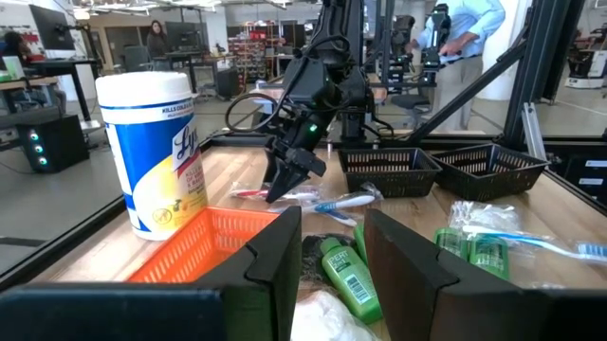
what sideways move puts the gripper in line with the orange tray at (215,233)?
12.3 cm to the left
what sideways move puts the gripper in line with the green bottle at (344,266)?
2.9 cm to the right
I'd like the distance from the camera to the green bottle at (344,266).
31.4 cm
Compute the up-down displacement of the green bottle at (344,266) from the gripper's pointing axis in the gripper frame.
14.2 cm down
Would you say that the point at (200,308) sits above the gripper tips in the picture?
no
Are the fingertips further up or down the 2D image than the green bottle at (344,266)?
up
